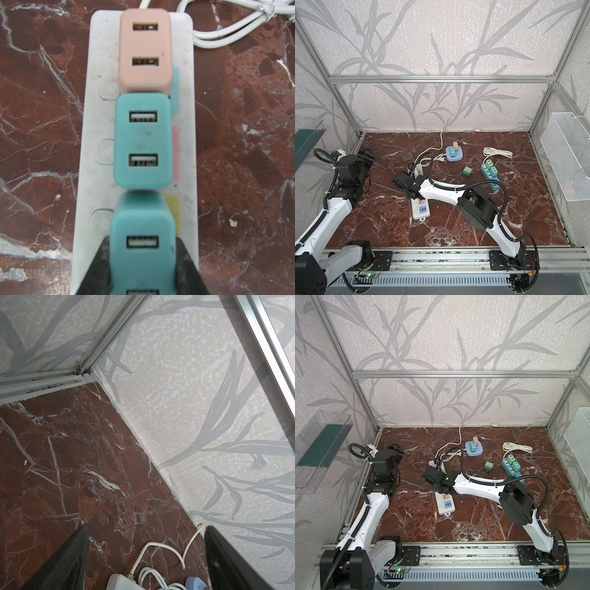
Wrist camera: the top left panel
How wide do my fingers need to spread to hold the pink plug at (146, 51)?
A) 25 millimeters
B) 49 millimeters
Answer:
A) 25 millimeters
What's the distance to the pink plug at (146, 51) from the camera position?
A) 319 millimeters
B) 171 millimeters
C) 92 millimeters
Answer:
C) 92 millimeters
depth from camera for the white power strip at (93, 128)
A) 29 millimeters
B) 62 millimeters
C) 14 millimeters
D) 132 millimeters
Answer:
D) 132 millimeters
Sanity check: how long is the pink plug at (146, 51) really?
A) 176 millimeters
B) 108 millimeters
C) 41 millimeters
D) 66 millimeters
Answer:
C) 41 millimeters
